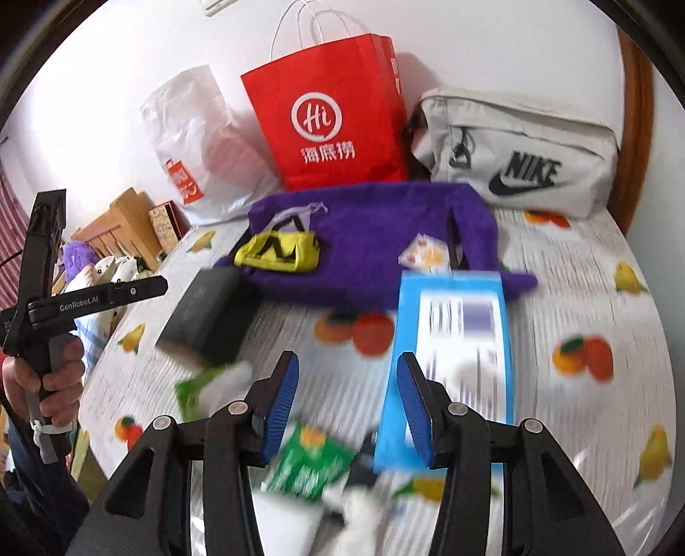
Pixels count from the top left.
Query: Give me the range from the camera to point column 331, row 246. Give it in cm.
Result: 36
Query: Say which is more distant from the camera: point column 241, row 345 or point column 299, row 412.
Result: point column 241, row 345
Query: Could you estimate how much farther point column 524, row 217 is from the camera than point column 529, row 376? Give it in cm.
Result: 14
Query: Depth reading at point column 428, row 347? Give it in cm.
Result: 17
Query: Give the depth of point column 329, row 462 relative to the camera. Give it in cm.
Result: 18
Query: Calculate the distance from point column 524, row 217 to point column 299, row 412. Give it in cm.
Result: 40
